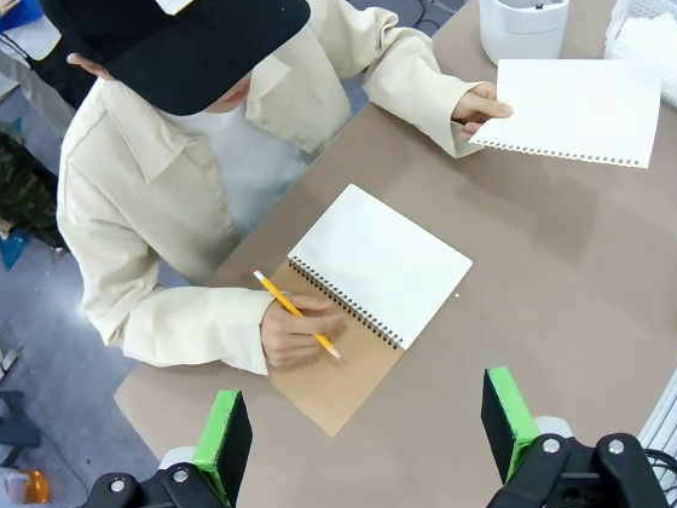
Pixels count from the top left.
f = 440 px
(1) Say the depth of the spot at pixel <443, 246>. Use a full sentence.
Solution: From the viewpoint of this photo, the spot at pixel <443, 246> is 55.8 cm away.
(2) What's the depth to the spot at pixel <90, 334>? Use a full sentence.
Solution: Relative to the camera, the spot at pixel <90, 334> sits at a depth of 166.1 cm.
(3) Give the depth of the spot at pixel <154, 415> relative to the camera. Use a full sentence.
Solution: The camera depth at the spot at pixel <154, 415> is 56.5 cm.
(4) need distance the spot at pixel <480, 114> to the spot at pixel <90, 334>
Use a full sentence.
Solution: The segment joining the spot at pixel <480, 114> and the spot at pixel <90, 334> has a length of 177.9 cm.
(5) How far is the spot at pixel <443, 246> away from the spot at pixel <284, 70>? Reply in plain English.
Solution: Straight-line distance, the spot at pixel <443, 246> to the spot at pixel <284, 70>: 31.2 cm.
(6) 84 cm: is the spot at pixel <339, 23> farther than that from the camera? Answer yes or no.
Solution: No.
